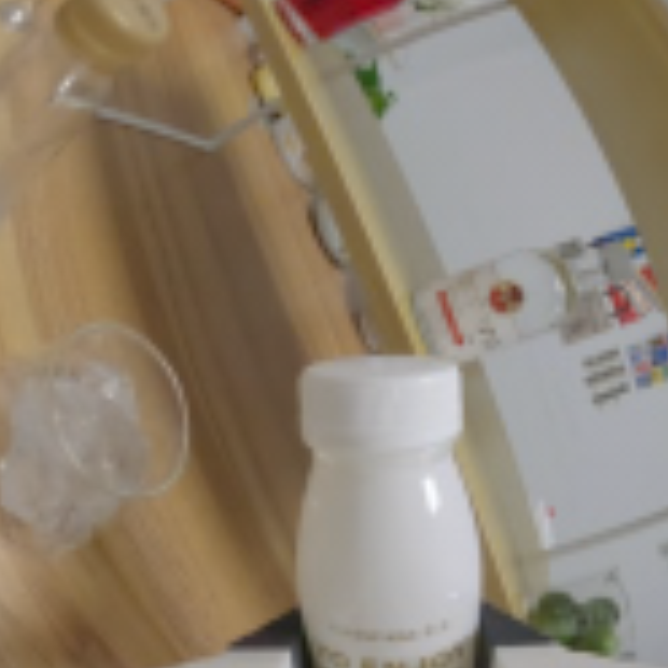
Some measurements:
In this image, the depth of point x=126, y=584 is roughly 189 millimetres.
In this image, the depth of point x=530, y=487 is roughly 1939 millimetres.
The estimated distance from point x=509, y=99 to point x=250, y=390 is 1978 millimetres.
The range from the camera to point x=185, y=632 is 203 millimetres.
